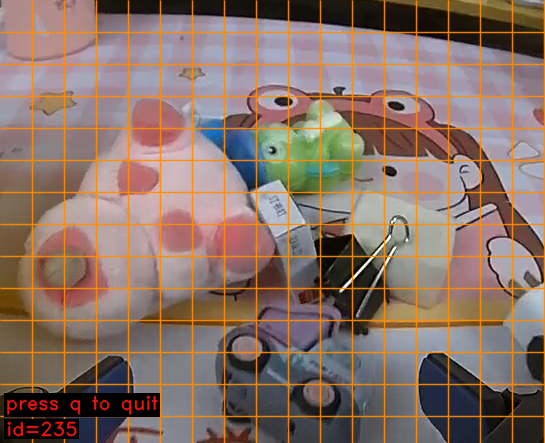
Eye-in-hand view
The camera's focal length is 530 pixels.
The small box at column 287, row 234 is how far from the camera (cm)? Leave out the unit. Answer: 21.0
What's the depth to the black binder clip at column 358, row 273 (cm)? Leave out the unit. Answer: 22.5
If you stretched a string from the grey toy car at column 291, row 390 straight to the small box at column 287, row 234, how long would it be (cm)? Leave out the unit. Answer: 6.4
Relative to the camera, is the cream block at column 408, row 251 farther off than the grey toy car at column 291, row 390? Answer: yes
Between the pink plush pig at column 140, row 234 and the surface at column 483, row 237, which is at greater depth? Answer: surface at column 483, row 237
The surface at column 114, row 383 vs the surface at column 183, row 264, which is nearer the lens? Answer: surface at column 114, row 383
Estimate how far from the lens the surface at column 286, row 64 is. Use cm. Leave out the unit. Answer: 43.2
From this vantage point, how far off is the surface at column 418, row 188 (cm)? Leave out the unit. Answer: 32.1
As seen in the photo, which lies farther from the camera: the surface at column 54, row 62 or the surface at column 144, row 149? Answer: surface at column 54, row 62
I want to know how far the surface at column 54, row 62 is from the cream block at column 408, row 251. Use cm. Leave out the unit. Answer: 33.8
